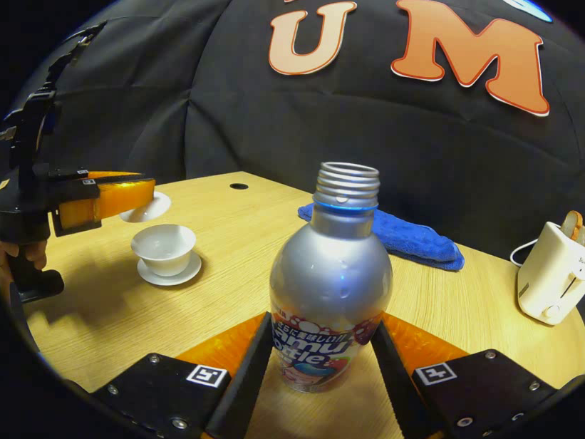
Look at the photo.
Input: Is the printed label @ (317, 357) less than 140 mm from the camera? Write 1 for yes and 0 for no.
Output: 1
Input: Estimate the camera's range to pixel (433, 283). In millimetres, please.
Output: 296 mm
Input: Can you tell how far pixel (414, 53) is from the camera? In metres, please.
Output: 0.287 m
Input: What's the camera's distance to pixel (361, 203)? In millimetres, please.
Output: 83 mm
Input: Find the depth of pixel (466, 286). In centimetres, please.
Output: 28.2 cm
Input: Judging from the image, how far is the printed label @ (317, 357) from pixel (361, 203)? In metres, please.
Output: 0.092 m
